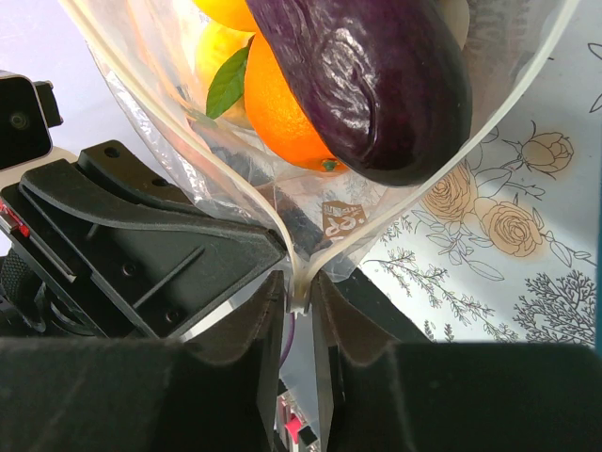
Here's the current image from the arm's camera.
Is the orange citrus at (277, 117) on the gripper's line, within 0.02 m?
no

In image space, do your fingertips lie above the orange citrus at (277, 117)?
No.

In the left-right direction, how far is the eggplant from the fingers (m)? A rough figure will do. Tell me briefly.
0.02 m to the right, more or less.

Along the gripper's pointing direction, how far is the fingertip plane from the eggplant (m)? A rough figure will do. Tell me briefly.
Looks like 0.01 m.

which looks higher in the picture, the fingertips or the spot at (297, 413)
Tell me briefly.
The fingertips are higher in the picture.

